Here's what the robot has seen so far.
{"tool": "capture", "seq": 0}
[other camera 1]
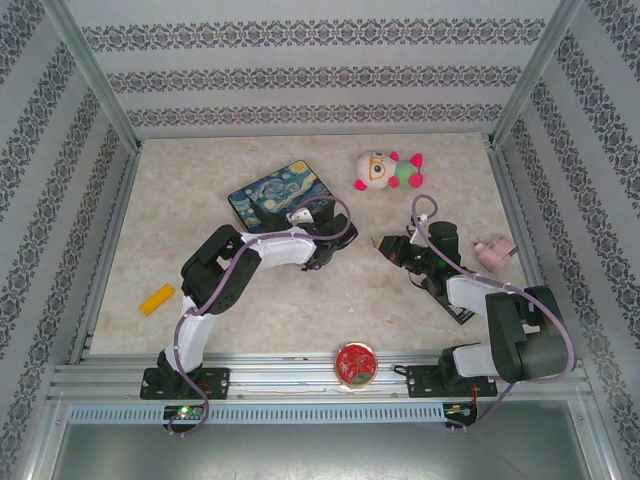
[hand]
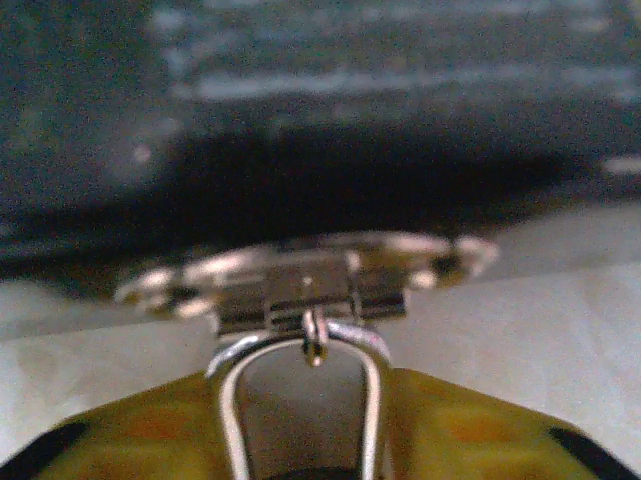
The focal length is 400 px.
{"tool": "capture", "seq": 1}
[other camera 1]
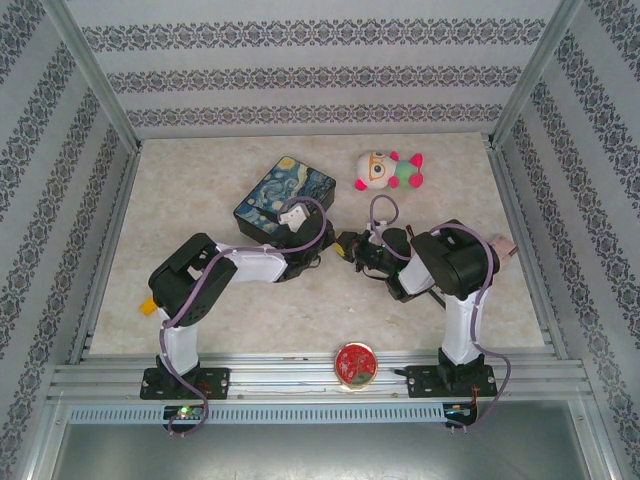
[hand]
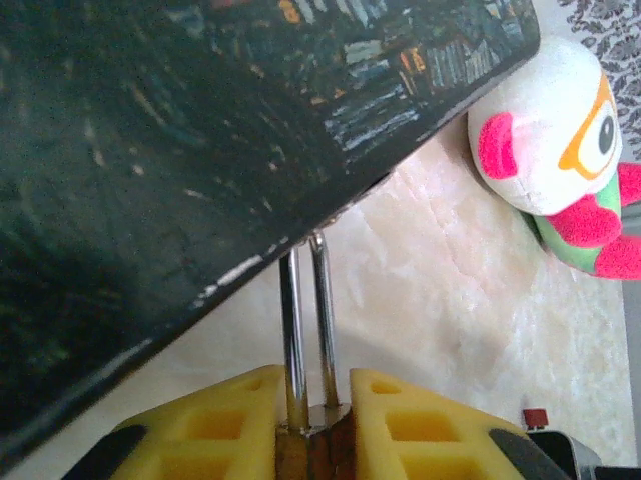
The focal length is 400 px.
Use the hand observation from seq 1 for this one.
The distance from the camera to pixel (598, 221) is 250 mm.
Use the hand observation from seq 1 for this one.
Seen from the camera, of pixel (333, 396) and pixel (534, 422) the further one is pixel (534, 422).
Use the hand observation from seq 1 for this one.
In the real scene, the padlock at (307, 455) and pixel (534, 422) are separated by 255 mm, point to point.
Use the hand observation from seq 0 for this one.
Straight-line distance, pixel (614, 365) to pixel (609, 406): 11 mm.
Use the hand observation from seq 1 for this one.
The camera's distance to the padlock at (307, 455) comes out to 69 mm.
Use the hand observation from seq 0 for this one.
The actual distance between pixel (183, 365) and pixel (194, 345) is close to 5 mm.
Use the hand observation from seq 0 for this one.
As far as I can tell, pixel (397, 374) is 87 mm from the camera.
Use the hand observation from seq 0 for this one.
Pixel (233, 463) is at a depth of 81 mm.
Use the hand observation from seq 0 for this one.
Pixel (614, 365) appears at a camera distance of 104 mm.
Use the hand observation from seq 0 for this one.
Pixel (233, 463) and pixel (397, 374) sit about 39 mm from each other.
